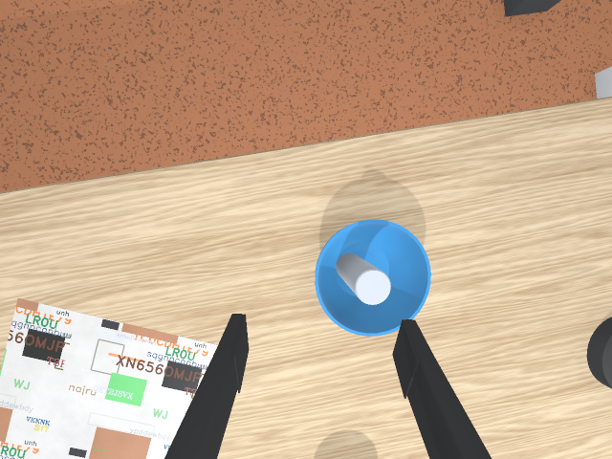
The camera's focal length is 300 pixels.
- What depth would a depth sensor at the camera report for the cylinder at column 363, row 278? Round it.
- I'd say 23 centimetres.
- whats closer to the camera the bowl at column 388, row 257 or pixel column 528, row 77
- The bowl at column 388, row 257 is closest.
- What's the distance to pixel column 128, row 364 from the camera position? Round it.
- 31 centimetres, roughly.
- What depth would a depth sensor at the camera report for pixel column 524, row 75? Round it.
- It's roughly 104 centimetres from the lens.
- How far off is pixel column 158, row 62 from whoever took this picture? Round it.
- 95 centimetres.
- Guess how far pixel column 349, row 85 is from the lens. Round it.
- I'd say 100 centimetres.
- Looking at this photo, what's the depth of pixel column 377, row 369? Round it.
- 33 centimetres or so.
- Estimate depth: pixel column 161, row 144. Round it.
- It's 97 centimetres away.
